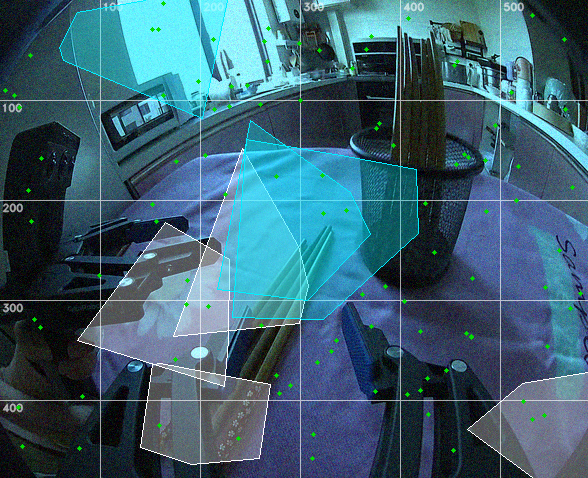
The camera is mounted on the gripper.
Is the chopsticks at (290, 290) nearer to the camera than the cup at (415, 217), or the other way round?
The cup is in front.
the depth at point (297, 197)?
I'd estimate 266 mm.
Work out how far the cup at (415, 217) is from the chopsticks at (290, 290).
About 105 mm.
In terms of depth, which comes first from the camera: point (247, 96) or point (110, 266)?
Point (110, 266) is closer.
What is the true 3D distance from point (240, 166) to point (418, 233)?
About 337 mm.
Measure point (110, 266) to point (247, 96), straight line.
My estimate is 1639 mm.
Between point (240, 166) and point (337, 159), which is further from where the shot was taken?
Point (240, 166) is the farther one.
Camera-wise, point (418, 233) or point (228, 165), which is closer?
Point (418, 233) is closest.
